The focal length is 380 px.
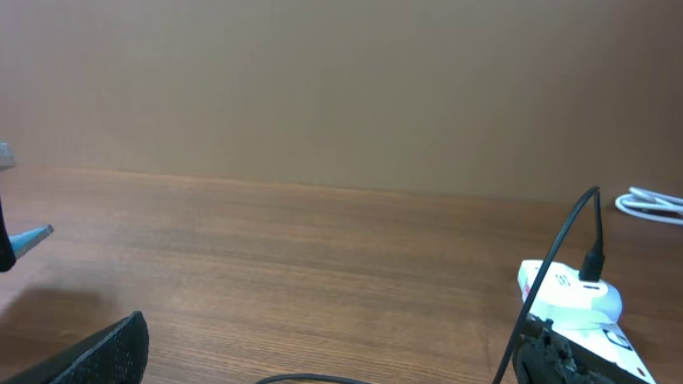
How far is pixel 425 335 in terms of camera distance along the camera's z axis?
1.132 ft

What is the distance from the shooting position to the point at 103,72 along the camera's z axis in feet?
2.046

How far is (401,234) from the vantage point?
0.509 metres

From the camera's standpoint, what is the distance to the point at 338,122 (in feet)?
1.969

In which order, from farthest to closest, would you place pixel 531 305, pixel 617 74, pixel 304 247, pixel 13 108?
pixel 13 108
pixel 617 74
pixel 304 247
pixel 531 305

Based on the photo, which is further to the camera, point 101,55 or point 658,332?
point 101,55

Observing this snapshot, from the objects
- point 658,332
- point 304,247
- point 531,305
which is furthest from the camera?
point 304,247

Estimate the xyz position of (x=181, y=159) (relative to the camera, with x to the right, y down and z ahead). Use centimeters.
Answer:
(-28.5, -5.8, 66.9)

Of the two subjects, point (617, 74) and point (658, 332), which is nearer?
point (658, 332)

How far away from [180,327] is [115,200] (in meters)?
0.339

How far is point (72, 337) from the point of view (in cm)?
33.0

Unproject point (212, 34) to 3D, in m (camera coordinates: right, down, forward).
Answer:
(-0.194, -0.237, 0.571)

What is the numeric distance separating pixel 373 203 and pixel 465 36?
26.7cm

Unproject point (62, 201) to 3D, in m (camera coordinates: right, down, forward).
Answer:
(-0.438, 0.015, 0.582)

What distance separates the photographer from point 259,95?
60.0 cm

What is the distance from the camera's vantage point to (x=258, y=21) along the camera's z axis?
554 mm

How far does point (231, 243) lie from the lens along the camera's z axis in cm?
47.9

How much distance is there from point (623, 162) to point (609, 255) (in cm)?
17.3

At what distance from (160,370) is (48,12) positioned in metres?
0.613

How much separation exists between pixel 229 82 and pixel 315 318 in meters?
0.407

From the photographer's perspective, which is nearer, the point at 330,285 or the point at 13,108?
the point at 330,285

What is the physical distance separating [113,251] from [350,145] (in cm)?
36.4

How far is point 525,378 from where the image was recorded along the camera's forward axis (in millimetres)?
90
